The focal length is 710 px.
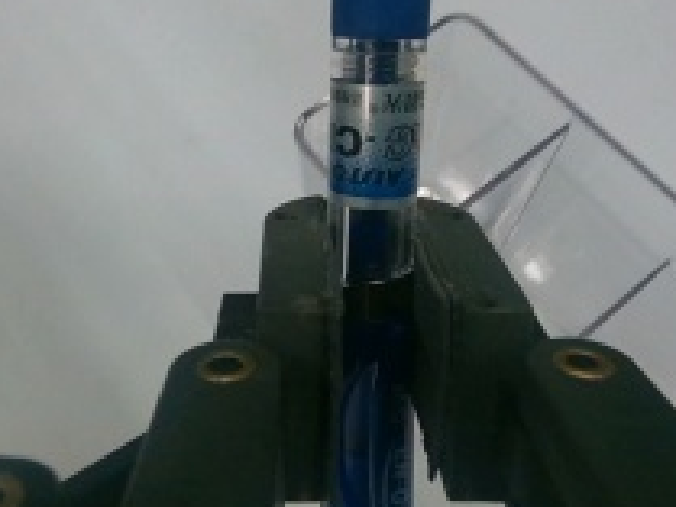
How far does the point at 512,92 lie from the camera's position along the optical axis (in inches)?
11.80

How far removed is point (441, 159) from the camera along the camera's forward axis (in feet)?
0.943

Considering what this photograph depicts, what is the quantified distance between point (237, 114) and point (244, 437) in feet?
0.815

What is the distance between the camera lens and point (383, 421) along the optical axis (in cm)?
9.7

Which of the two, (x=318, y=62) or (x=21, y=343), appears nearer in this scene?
(x=21, y=343)

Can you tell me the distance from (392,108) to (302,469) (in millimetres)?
46

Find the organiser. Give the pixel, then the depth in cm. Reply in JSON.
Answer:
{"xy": [651, 266], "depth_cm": 26.9}

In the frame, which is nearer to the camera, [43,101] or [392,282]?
[392,282]

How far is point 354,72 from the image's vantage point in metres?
0.090

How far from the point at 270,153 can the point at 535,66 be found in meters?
0.121

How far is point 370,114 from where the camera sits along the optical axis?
9.0cm

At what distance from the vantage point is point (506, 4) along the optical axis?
0.317 m

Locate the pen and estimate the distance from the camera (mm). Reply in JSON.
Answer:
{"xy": [380, 24], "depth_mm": 87}

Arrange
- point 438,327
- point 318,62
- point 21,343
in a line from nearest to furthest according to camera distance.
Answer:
point 438,327 < point 21,343 < point 318,62

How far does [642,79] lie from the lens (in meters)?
0.301

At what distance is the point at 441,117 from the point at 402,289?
21.2 cm

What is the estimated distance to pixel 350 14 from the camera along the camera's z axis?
88 millimetres

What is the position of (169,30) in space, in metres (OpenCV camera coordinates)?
(-0.077, -0.103, 0.313)

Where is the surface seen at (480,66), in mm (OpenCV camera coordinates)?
(61, -82, 305)
